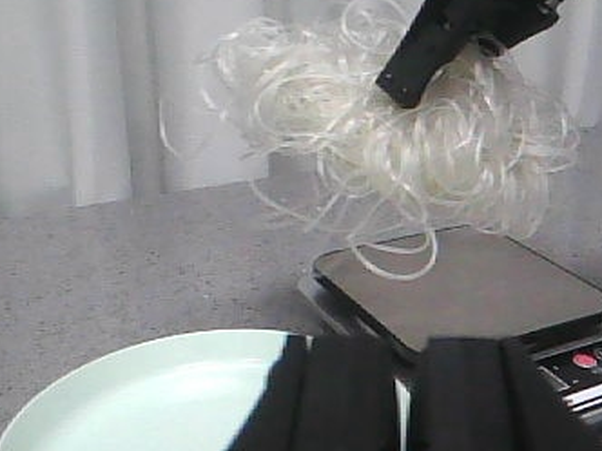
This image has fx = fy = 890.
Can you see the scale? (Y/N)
Y

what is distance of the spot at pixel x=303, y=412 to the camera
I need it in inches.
3.7 inches

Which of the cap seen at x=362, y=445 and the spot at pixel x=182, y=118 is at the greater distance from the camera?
Not in view

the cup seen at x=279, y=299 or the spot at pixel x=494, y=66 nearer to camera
Cup not found

